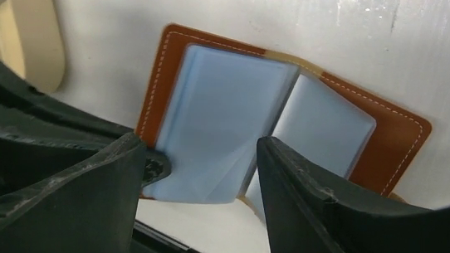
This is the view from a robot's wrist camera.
Which side edge of the image is the tan dish at pixel (25, 6) not close to, right or left? Answer in JSON. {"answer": "right"}
If the tan dish at pixel (25, 6) were pushed to the right in the image, would it end up nearer the photo's centre? Answer in JSON. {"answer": "yes"}
